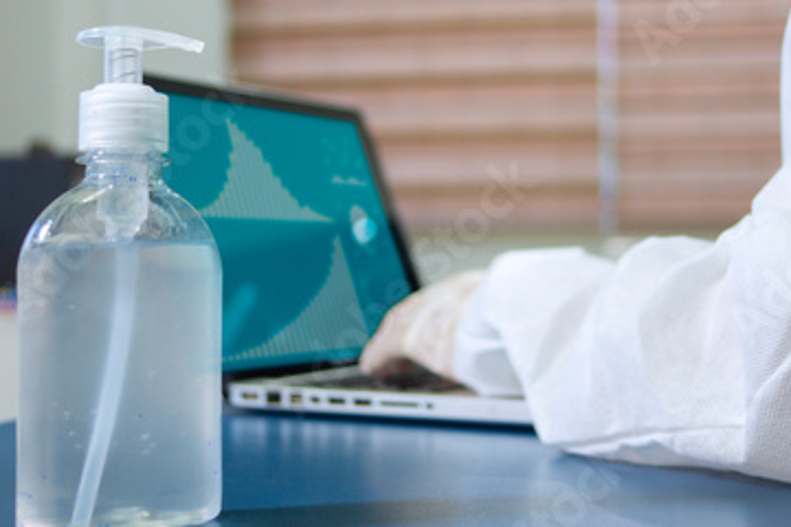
Relative to the camera, the hand sanitizer bottle near (x=119, y=330) sits at a depth of 59.7cm.
The white pump nozzle lies at roughly 59.2cm from the camera.
Out of pixel (x=121, y=350) and the laptop, the one further from the camera is the laptop.
